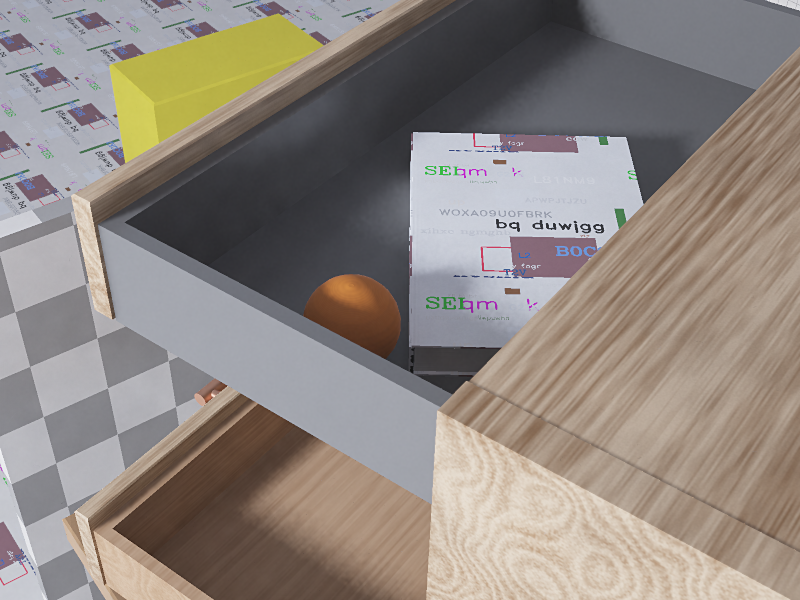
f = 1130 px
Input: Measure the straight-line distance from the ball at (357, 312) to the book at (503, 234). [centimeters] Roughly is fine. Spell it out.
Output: eleven centimetres
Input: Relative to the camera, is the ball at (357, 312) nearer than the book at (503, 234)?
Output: yes
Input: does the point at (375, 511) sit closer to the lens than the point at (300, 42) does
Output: yes
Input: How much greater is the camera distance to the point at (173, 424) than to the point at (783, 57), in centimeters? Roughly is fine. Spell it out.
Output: forty centimetres
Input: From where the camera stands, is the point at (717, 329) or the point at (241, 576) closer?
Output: the point at (717, 329)
